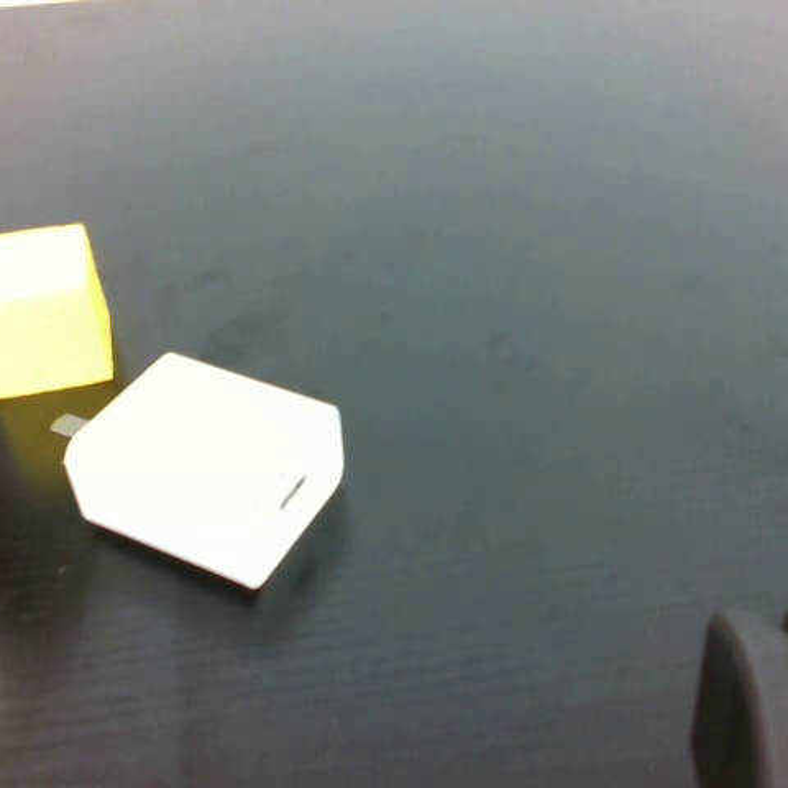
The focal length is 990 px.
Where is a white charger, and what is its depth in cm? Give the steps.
Pixel: (209, 468)
Edges: (104, 409), (316, 520)
Size in pixels = sqrt((316 - 104)^2 + (520 - 409)^2) = 239 px
Physical size: about 5.6 cm
Distance from the camera = focal length * physical size / size in pixels = 990 * 5.6 / 239 = 23.2 cm
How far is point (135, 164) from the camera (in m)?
0.367
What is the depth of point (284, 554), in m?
0.234
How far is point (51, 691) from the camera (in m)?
0.208
